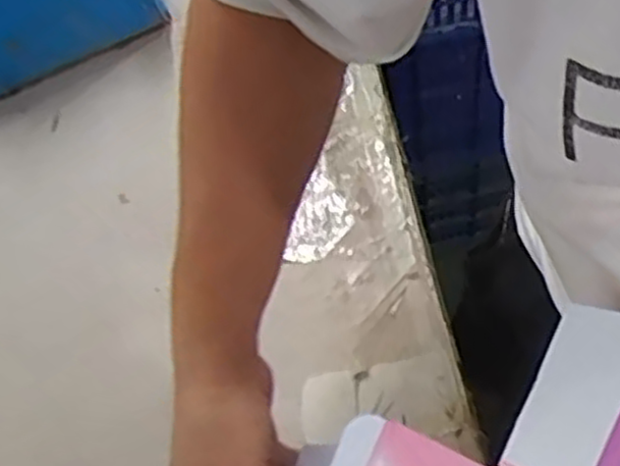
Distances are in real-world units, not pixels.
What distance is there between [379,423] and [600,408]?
0.100 metres

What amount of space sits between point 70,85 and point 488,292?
40.9cm

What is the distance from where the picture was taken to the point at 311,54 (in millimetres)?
386

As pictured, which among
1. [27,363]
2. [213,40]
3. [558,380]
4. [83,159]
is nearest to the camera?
[558,380]

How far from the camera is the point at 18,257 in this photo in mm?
628

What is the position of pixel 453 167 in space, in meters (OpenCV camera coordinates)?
(0.210, -0.095, 1.107)

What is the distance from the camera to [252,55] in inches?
14.44

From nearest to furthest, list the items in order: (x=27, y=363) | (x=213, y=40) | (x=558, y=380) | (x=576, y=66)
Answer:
(x=576, y=66), (x=558, y=380), (x=213, y=40), (x=27, y=363)

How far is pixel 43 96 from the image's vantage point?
2.336 feet

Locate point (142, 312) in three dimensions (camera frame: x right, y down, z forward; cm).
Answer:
(-12.1, 5.9, 58.1)

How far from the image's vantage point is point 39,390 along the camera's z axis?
1.876 feet

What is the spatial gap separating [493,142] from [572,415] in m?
0.824

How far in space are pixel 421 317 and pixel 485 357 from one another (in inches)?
3.63

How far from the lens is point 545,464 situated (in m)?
0.323

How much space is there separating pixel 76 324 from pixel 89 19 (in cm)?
26.8

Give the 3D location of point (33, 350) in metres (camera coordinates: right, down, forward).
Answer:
(-0.199, 0.086, 0.588)

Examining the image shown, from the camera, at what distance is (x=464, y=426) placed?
49.4 cm

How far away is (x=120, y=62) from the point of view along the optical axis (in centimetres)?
72.1

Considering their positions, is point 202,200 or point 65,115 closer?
point 202,200

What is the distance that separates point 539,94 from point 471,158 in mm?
860

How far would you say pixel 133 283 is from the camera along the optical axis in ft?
1.973

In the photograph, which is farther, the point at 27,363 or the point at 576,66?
the point at 27,363

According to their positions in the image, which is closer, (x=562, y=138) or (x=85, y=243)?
(x=562, y=138)
